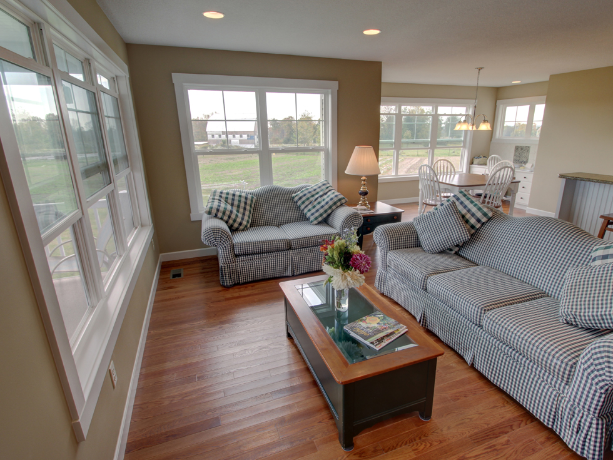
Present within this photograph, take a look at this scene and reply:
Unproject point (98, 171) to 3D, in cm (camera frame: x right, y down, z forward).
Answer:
(-139, -39, 222)

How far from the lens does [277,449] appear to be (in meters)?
1.66

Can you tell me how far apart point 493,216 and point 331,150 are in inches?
87.5

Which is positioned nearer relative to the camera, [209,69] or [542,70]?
[209,69]

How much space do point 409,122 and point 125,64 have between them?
5.19 metres

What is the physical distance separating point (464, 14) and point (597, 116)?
392 cm

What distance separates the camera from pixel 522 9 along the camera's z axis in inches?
96.4

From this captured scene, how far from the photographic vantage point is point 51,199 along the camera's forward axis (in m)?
1.46

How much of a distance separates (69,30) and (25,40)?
0.42 meters

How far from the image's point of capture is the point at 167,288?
3.37m

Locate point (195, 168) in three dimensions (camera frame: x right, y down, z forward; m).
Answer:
(-1.32, -0.74, 3.94)

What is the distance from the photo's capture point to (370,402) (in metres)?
1.66

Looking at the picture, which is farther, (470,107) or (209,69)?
(470,107)

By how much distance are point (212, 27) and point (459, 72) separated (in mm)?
3966

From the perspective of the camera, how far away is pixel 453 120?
6.96m

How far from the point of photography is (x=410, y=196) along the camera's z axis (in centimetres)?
703

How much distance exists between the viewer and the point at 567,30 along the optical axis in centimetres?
293

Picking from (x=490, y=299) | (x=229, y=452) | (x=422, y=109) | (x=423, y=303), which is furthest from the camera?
(x=422, y=109)

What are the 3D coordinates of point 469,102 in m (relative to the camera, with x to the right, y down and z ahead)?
(3.46, -2.69, 6.91)

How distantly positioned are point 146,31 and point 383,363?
3351 millimetres

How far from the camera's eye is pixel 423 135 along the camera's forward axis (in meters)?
6.83

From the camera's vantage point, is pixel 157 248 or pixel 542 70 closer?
pixel 157 248

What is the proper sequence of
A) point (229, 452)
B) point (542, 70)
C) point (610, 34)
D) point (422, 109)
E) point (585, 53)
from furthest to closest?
point (422, 109)
point (542, 70)
point (585, 53)
point (610, 34)
point (229, 452)
